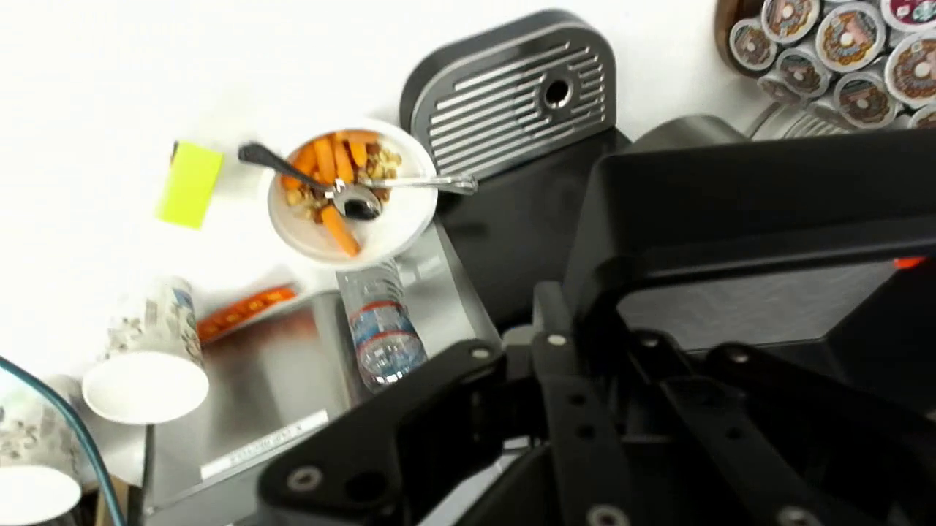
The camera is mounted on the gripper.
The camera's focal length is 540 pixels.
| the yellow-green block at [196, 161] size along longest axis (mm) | 61 |
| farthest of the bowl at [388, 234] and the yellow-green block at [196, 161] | bowl |
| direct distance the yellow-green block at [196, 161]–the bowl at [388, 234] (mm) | 193 |
